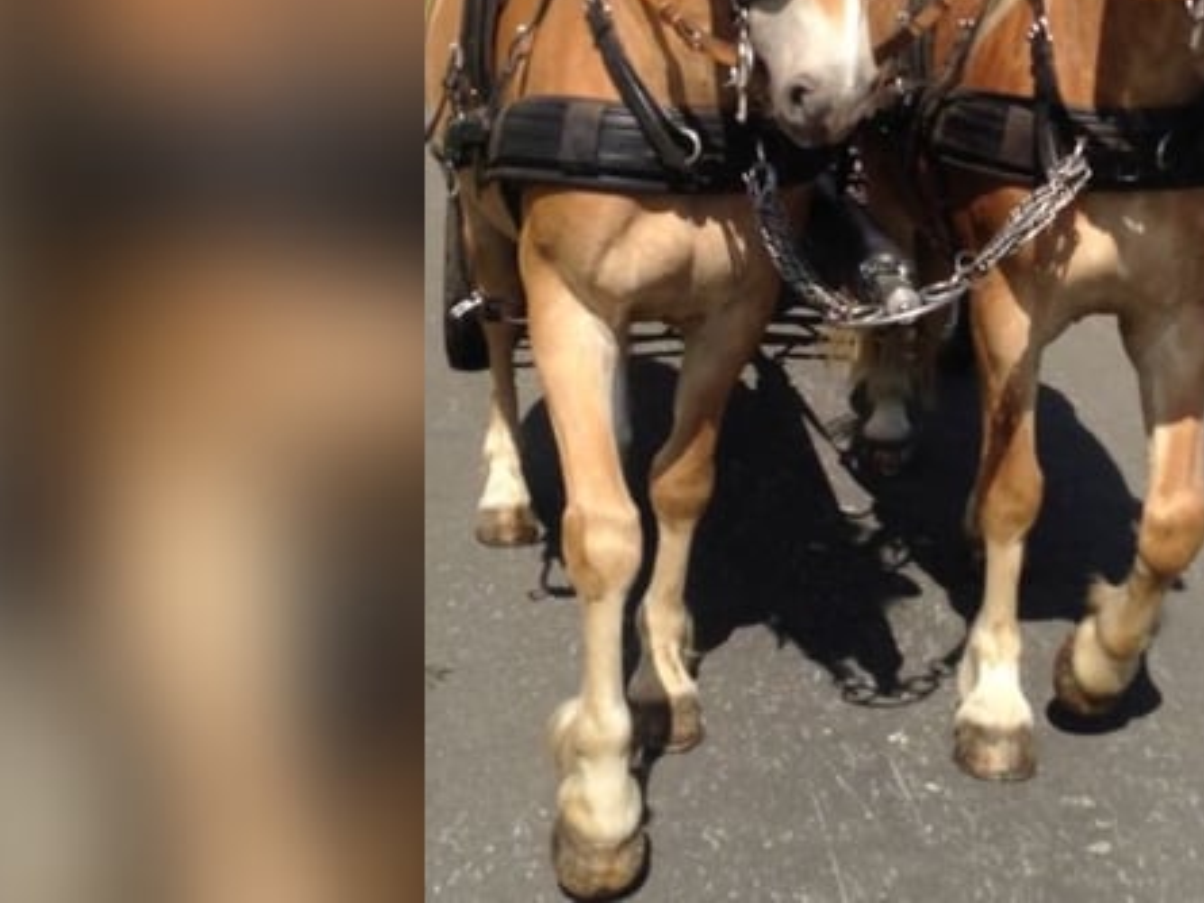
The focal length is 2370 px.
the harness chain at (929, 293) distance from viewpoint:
396 cm
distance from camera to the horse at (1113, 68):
388 cm
